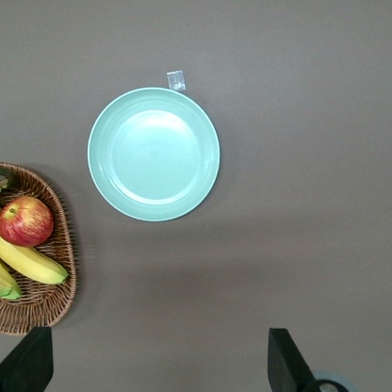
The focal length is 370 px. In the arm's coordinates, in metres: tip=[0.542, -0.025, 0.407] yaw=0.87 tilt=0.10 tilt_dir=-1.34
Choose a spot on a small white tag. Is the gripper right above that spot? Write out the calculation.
Small white tag: at (175, 81)
Spot straight below the gripper: (193, 194)
Gap right in the image ≈ -0.025 m
Gap up in the image ≈ 0.167 m
Image right, in the arm's axes = (cos(yaw), sin(yaw)) = (cos(0.87), sin(0.87)) = (0.645, 0.764)
Image up, in the arm's axes = (-sin(yaw), cos(yaw)) = (-0.764, 0.645)
Move = gap right · image right + gap up · image up = -0.025 · (0.645, 0.764) + 0.167 · (-0.764, 0.645) = (-0.144, 0.089) m
New position = tip + move = (0.542, -0.025) + (-0.144, 0.089) = (0.398, 0.064) m
Length of the move = √((-0.144)² + 0.089²) = 0.169 m
Lined up (within 0.02 m)? 0.169 ≥ 0.02, so no
